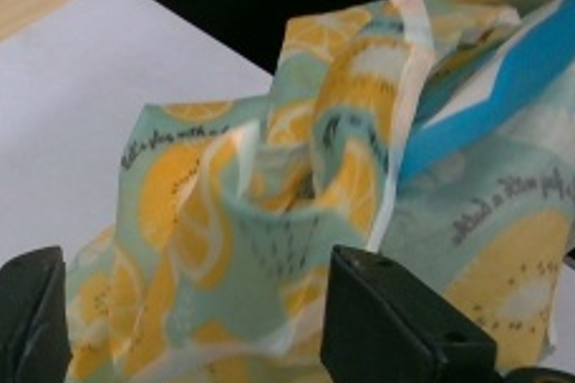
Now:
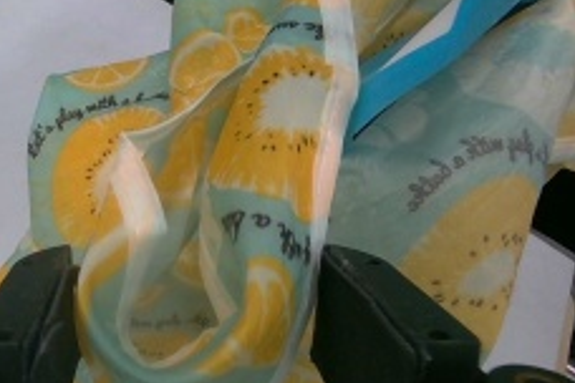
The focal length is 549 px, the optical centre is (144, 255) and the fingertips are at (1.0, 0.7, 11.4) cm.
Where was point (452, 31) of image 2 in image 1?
[491, 100]
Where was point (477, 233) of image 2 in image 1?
[515, 262]
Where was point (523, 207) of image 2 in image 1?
[556, 238]
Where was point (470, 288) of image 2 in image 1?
[509, 312]
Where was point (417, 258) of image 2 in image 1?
[459, 286]
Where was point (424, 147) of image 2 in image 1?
[466, 187]
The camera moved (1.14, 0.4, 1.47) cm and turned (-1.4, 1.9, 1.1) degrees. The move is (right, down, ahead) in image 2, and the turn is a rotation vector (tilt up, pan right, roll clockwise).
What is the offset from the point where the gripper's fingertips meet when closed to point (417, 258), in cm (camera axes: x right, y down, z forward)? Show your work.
Match in image 1: (459, 286)
Lens distortion: small
With the camera's turn undone = (459, 286) rotated by (1.4, -1.9, -1.1) degrees = (435, 266)
Shift in x = 435 - 417 = 18 px
Pixels from centre = 435 - 144 = 291 px
Depth = (focal length * move right - pixels from centre * move ahead) / shift = (549 * 1.14 - 291 * 1.47) / 18 = (625.86 - 427.77) / 18 = 198.09 / 18 = 11.0 cm
Right of the camera = (x - centre x) * depth / focal length = (417 - 144) * 11.0 / 549 = 5.5 cm
Down from the camera = (y - centre y) * depth / focal length = (258 - 255) * 11.0 / 549 = 0.1 cm
From the fingertips = (right, down, depth) - fingertips = (5.5, 0.1, 11.0) - (1.0, 0.7, 11.4) = (4.5, -0.6, -0.4) cm
Between the fingers? maybe
